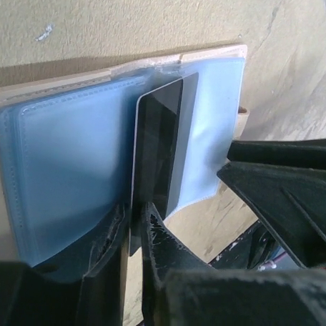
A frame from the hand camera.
Q: How far in front of the end effector tip, along its axis, is the black card near <159, 147>? Answer in mm. No need to be exact. Number only.
A: 20
Q: How far does the black card near <159, 147> sit to either side of the jaws? Answer in mm. No need to be exact. Number only. Count right as positive.
A: 11
